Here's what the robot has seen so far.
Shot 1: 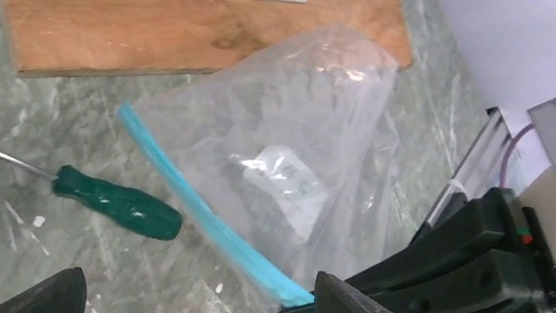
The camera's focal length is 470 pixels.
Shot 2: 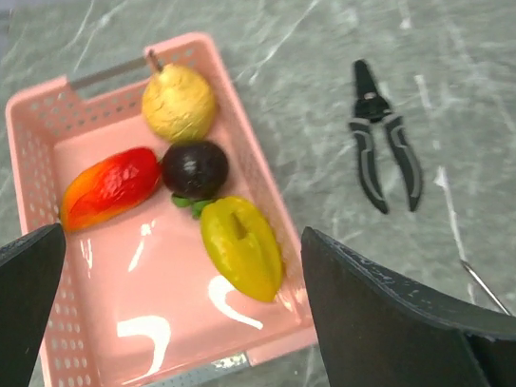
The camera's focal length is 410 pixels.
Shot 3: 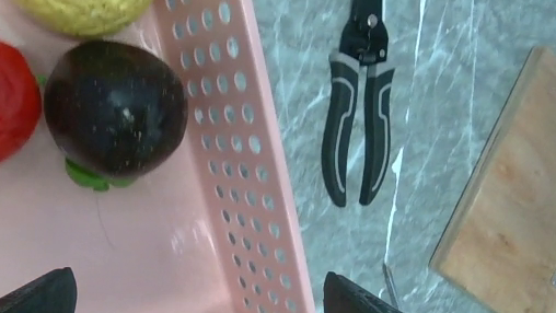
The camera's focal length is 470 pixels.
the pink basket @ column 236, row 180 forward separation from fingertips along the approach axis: 95 mm
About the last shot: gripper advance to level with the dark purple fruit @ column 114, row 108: 82 mm
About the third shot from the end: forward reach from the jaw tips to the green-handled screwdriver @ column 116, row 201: 119 mm
